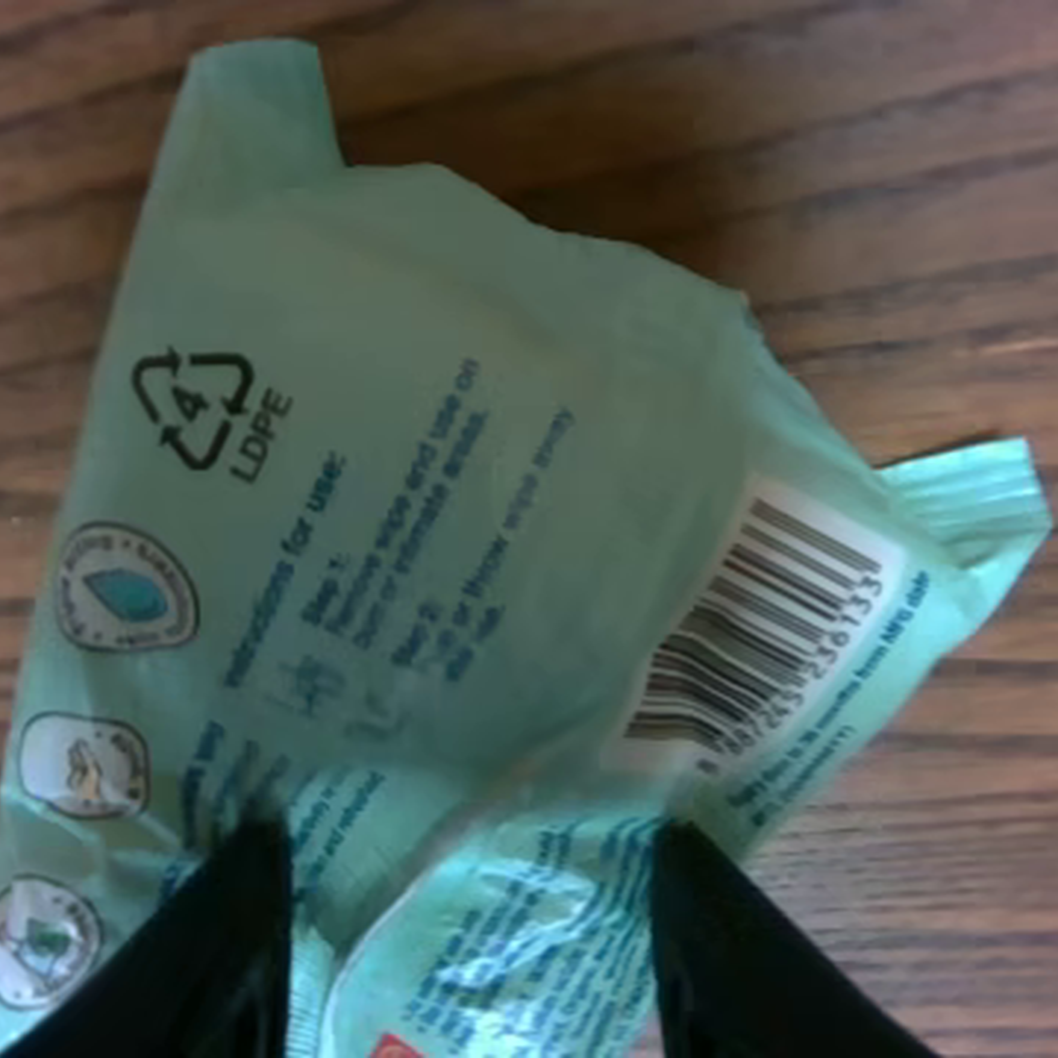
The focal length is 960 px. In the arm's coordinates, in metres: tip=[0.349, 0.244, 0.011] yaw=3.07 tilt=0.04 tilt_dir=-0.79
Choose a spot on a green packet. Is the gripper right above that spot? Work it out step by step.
Green packet: pixel (495, 601)
Spot straight below the gripper: (495, 874)
Gap right in the picture ≈ 0.000 m
Gap up in the picture ≈ 0.032 m
Picture right, in the arm's axes = (cos(yaw), sin(yaw)) = (cos(3.07), sin(3.07)) = (-0.997, 0.072)
Picture up, in the arm's axes = (-sin(yaw), cos(yaw)) = (-0.072, -0.997)
Move = gap right × picture right + gap up × picture up = 0.000 × (-0.997, 0.072) + 0.032 × (-0.072, -0.997) = (-0.002, -0.032) m
Goal = tip + move = (0.349, 0.244) + (-0.002, -0.032) = (0.347, 0.212) m
Distance to move = √((-0.002)² + (-0.032)²) = 0.032 m
Lined up (within 0.02 m)? 0.032 ≥ 0.02, so no
